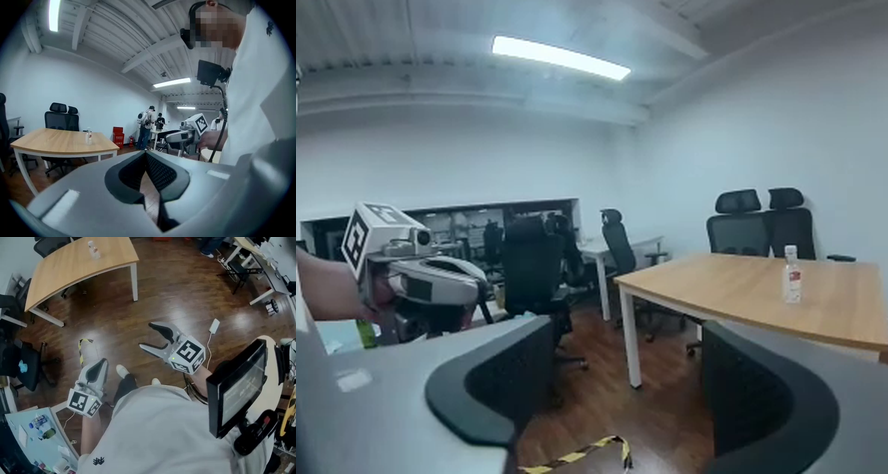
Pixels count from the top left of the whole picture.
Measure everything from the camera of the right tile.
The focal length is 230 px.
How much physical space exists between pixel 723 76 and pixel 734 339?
2.244m

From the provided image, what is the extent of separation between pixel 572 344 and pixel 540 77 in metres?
2.193

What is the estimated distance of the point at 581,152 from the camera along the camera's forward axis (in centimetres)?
270.3

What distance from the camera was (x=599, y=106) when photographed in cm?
207.6

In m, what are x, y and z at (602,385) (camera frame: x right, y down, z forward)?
(0.034, 0.772, 1.090)

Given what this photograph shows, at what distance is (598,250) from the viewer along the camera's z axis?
6.454 feet

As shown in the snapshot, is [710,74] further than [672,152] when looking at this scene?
No

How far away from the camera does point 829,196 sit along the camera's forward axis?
103.5 cm

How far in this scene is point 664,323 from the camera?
1628mm

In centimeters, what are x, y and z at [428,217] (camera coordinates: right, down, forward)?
(-163.2, -17.2, 209.2)

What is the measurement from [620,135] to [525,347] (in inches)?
120.48

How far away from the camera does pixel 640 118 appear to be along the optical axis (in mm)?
2320

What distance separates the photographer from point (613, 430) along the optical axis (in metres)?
0.801

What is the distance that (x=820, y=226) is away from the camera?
1.123 meters

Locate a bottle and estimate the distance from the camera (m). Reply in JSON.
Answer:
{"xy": [791, 276], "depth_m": 0.482}

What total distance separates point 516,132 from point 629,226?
1.765 meters

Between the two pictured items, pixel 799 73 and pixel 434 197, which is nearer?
pixel 799 73
